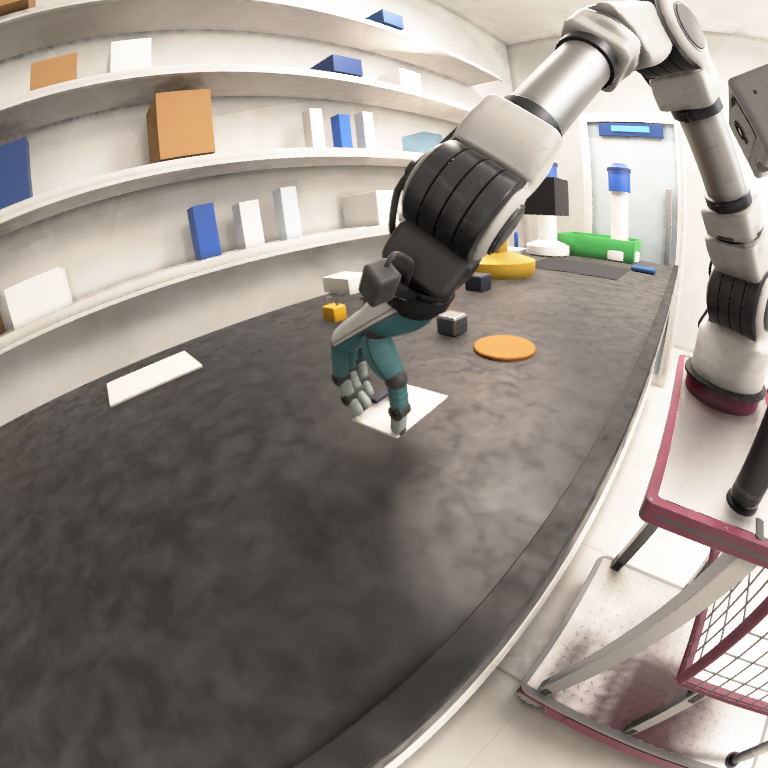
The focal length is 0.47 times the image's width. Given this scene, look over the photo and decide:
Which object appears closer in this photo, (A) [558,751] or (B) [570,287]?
(A) [558,751]

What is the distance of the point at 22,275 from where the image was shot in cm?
86.1

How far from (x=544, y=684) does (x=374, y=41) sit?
2835 mm

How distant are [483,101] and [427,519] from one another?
0.359 meters

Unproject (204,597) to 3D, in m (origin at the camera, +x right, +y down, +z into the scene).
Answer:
(-0.161, 0.191, 0.259)

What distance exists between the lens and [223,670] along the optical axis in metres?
0.197

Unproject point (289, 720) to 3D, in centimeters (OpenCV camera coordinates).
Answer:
(-6.4, 22.8, 16.5)

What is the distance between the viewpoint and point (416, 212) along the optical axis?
0.227 meters

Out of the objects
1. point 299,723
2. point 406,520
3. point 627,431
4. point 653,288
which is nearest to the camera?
point 299,723

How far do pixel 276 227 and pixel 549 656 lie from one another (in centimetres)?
199.8

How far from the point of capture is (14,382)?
0.925 meters

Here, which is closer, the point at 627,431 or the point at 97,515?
the point at 97,515

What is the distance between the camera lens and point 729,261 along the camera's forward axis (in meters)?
0.339

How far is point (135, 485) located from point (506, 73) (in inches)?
163.24

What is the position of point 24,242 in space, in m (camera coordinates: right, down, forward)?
(-1.384, -0.545, 0.828)

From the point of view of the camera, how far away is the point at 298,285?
1.810 metres

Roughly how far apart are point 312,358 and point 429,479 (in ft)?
1.431

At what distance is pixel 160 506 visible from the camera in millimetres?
368

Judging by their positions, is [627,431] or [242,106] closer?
[627,431]

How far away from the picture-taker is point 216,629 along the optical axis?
23.1 cm

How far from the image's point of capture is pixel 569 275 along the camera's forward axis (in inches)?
52.20

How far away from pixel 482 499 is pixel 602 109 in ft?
11.995

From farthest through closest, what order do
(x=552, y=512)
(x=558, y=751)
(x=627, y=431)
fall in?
1. (x=558, y=751)
2. (x=627, y=431)
3. (x=552, y=512)
